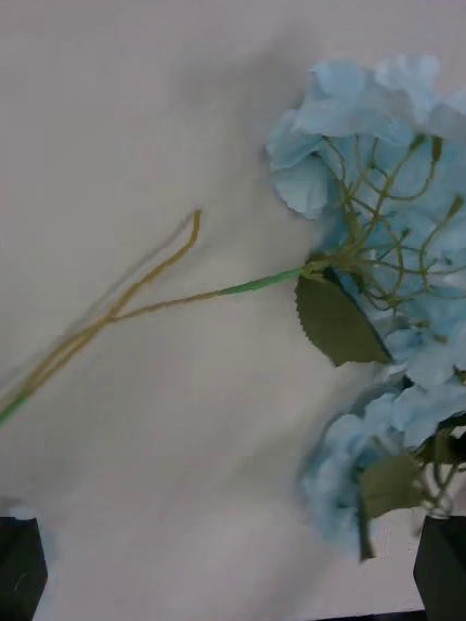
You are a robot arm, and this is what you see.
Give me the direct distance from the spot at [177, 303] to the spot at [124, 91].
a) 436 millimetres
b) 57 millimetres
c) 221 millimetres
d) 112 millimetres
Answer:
d) 112 millimetres
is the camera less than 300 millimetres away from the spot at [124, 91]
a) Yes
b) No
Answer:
a) Yes
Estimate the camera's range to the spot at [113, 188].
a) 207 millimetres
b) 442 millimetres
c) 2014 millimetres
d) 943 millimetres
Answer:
a) 207 millimetres
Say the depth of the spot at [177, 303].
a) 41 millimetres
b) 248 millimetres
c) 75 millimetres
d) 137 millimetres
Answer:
b) 248 millimetres
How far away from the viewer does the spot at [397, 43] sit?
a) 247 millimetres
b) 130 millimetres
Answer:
a) 247 millimetres
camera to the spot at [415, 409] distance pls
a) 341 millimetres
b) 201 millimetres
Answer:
a) 341 millimetres
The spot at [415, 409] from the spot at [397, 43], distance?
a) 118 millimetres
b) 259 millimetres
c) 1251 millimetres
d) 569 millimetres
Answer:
b) 259 millimetres
